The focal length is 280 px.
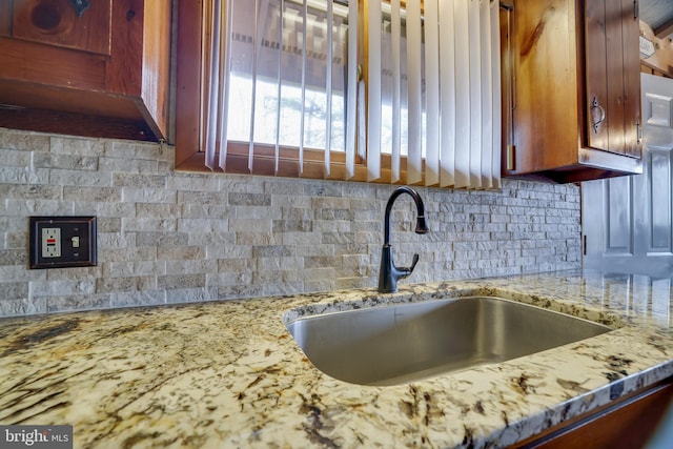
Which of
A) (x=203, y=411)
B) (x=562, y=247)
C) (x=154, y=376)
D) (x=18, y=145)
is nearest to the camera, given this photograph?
(x=203, y=411)

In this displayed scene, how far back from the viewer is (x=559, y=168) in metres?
1.11

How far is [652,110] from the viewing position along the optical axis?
168 centimetres

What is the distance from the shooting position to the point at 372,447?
26cm

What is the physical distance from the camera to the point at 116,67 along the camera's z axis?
0.47m

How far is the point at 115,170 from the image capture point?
0.72 m

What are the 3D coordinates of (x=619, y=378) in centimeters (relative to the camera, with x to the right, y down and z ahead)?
(40, 22, 39)

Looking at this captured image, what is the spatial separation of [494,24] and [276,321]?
4.64ft

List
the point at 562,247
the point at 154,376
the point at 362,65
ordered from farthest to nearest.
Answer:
1. the point at 562,247
2. the point at 362,65
3. the point at 154,376

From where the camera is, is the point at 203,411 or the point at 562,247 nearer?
the point at 203,411

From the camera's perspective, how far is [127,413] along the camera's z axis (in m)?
0.30

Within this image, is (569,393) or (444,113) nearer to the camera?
(569,393)

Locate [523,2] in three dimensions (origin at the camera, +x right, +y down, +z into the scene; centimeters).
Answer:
(78, -93, 116)

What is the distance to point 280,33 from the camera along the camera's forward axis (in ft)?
2.72

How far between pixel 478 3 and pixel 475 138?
1.75 feet

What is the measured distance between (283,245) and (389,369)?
0.51 m

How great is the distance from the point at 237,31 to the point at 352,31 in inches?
14.5

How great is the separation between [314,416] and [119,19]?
68 centimetres

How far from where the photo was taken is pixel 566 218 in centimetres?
145

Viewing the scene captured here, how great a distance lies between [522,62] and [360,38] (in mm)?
711

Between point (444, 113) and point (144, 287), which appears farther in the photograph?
point (444, 113)

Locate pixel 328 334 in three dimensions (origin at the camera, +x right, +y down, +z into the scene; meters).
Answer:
(-0.02, 0.32, 0.79)

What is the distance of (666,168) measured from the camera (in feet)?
5.73
